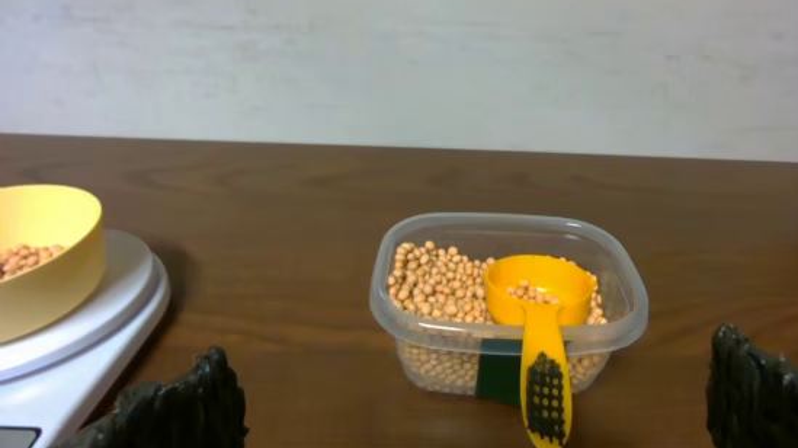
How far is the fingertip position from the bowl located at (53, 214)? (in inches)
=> 14 in
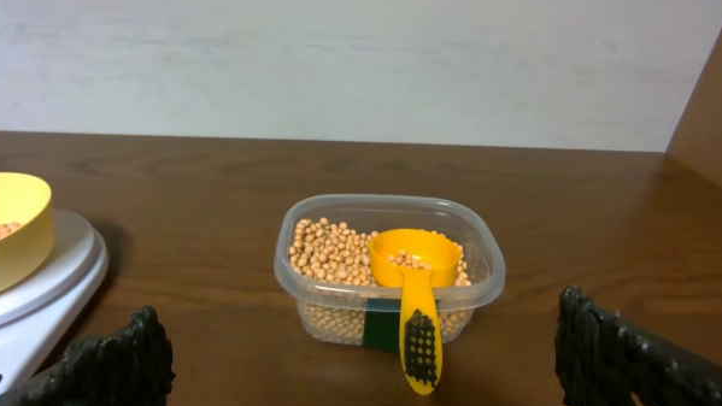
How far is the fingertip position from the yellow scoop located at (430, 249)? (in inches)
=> 9 in
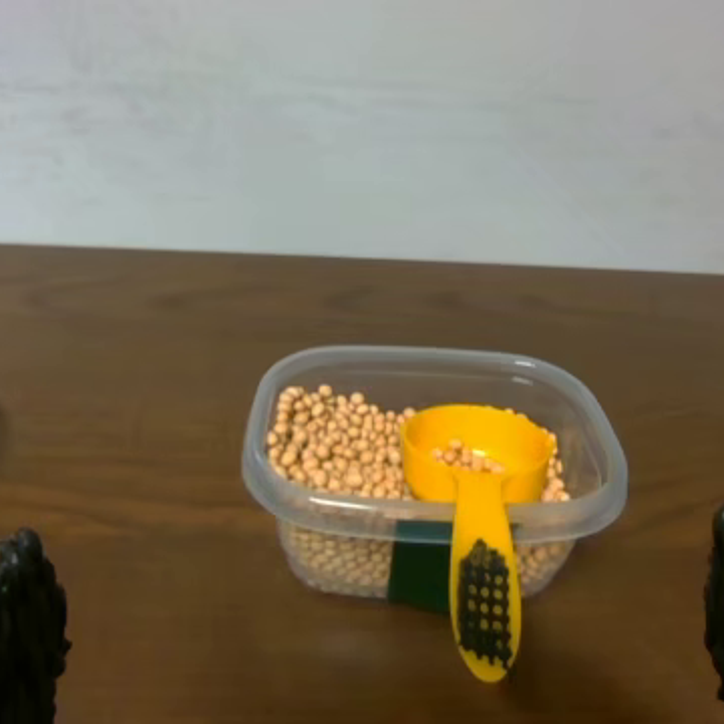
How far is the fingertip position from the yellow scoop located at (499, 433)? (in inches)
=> 9 in
